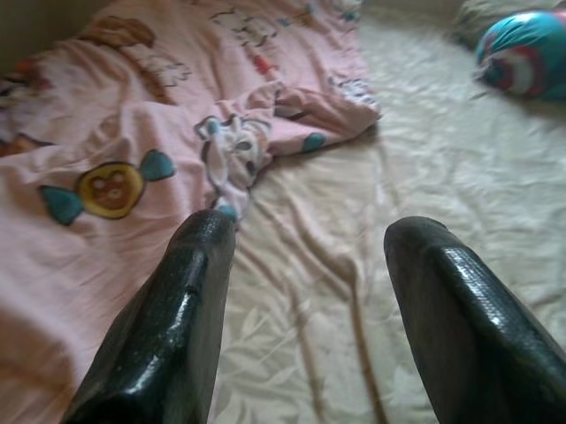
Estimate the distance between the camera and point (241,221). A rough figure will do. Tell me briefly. Somewhere near 0.48m.
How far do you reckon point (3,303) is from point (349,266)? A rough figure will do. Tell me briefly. About 0.35m, straight-line.
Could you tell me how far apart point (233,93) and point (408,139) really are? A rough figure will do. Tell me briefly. Around 0.35m.
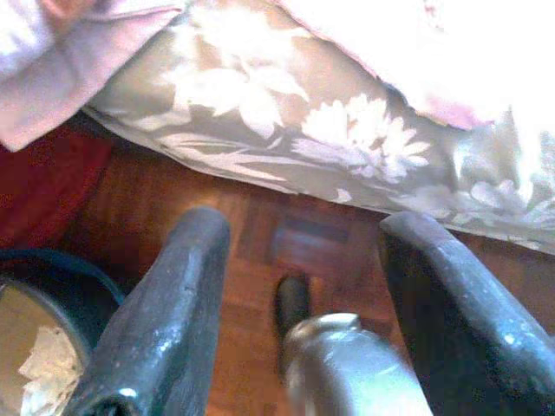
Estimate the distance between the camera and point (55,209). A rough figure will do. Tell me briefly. Somewhere near 0.52m.
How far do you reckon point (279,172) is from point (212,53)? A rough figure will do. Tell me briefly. About 0.16m, straight-line.
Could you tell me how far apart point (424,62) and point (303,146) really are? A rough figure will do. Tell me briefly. Around 0.11m.
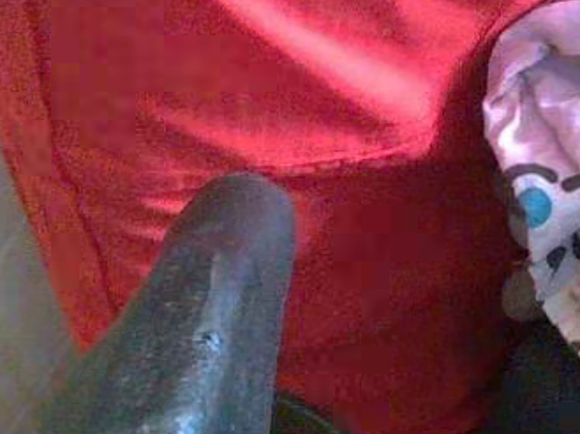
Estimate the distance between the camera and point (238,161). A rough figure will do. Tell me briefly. Somewhere near 0.40m.
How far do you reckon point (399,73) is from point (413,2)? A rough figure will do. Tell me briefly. About 0.06m, straight-line.
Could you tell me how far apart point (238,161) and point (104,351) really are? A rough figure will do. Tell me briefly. Around 0.33m.
